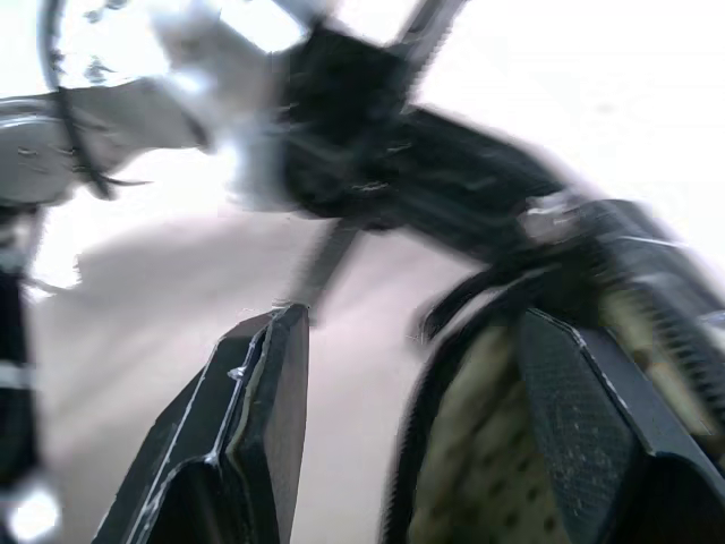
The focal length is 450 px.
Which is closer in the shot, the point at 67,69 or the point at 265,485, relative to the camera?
the point at 265,485

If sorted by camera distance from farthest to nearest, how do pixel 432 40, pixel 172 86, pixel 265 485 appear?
pixel 172 86, pixel 432 40, pixel 265 485

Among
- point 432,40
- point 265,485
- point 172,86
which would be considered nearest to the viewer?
point 265,485

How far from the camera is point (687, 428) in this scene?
6.1 centimetres

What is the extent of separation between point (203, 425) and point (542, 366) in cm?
6.0

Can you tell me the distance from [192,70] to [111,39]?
0.170ft

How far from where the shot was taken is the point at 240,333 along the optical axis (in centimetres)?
7.6

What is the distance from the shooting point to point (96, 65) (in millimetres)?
186

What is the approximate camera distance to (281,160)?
14.6 centimetres

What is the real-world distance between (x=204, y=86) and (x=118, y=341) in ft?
0.587

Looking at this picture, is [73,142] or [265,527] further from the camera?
[73,142]

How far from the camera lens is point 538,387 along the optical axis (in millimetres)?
85

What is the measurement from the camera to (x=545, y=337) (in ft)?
0.272

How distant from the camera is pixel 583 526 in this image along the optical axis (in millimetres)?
67

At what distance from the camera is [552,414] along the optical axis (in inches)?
3.11

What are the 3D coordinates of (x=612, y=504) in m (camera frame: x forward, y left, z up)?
(0.062, -0.036, -0.033)

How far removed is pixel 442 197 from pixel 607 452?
79 millimetres

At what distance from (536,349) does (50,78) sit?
21.9cm

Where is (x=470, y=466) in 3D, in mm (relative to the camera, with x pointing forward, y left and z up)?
(118, -30, -51)

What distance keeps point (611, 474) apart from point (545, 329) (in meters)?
0.027

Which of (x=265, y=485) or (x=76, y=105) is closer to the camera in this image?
(x=265, y=485)

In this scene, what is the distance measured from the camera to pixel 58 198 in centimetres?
23.9

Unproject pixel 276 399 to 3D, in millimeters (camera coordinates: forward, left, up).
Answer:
(65, 12, -19)
